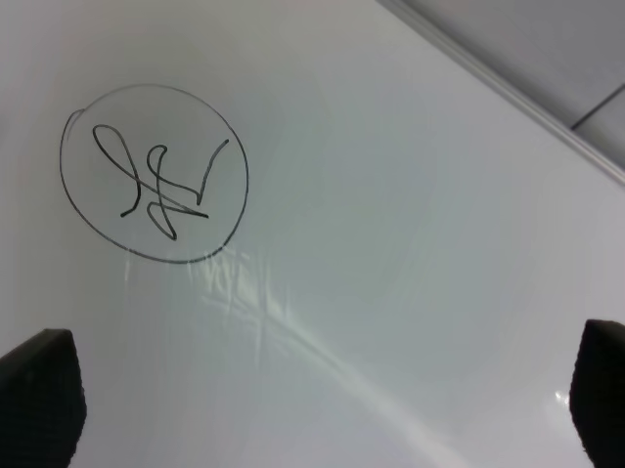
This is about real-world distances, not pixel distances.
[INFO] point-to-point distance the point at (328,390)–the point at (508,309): 182 millimeters.
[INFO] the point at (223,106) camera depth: 558 millimeters.
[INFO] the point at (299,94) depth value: 569 millimeters.
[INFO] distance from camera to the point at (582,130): 595 millimeters.
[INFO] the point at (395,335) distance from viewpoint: 515 millimeters.
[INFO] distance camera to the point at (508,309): 537 millimeters.
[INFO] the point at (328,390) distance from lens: 490 millimeters.
